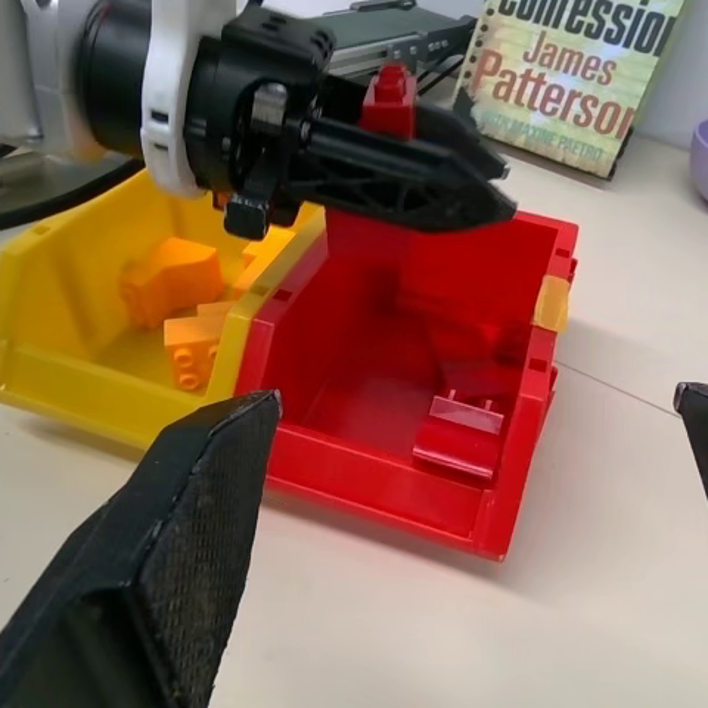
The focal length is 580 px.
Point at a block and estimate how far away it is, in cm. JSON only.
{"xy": [391, 99], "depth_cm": 18.4}
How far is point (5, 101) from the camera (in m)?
0.167
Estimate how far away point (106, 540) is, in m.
0.060
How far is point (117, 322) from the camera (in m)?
0.306
